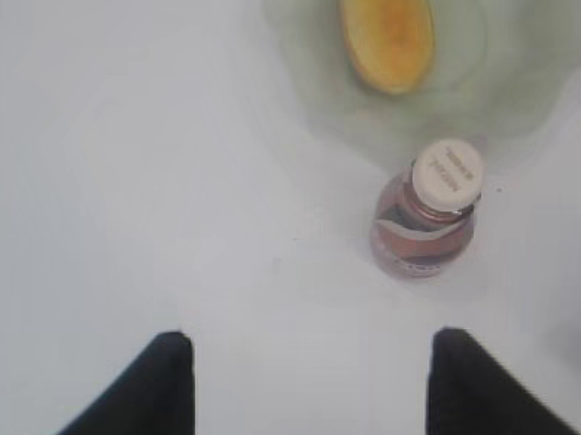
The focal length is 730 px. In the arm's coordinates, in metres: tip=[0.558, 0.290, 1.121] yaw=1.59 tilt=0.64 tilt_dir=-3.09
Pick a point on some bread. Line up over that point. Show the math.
Bread: pixel (388, 17)
Going straight down, the gripper lands at: (315, 392)
Gap right in the image ≈ 0.044 m
Gap up in the image ≈ 0.229 m
Image right, in the arm's axes = (cos(yaw), sin(yaw)) = (cos(1.59), sin(1.59)) = (-0.019, 1.000)
Image up, in the arm's axes = (-sin(yaw), cos(yaw)) = (-1.000, -0.019)
Move = gap right × image right + gap up × image up = 0.044 × (-0.019, 1.000) + 0.229 × (-1.000, -0.019) = (-0.230, 0.040) m
Goal = tip + move = (0.558, 0.290) + (-0.230, 0.040) = (0.328, 0.330) m
Distance to move = √((-0.230)² + 0.040²) = 0.233 m
Lined up to begin with (within 0.02 m)? 0.233 ≥ 0.02, so no
